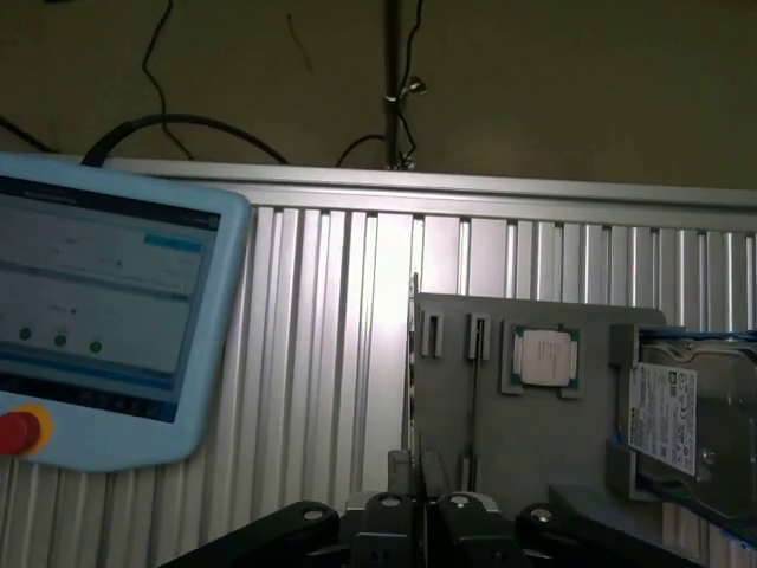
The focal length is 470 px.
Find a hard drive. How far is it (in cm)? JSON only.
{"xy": [693, 420], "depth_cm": 27.6}
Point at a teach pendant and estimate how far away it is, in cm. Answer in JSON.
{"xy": [108, 321], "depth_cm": 35.7}
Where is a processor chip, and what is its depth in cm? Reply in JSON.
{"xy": [544, 357], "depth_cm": 36.2}
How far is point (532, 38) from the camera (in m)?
1.27
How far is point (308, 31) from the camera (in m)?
1.28
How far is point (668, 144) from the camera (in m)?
1.22
